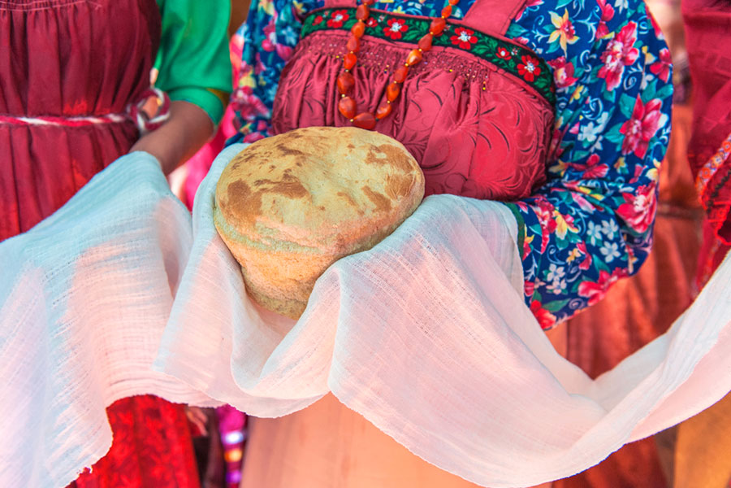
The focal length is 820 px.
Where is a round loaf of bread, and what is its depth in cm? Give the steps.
Pixel: (311, 206)
Opposite edges: (233, 254), (405, 148)
Span in pixels = √((405 − 233)² + (254 − 148)²) = 202 px
Actual span ≈ 20.0 cm
Depth = focal length × actual span ÷ span in pixels = 820 × 20.0 ÷ 202 = 81.2 cm
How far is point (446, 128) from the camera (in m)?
0.966
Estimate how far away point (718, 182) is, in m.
0.994
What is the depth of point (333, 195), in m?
0.791
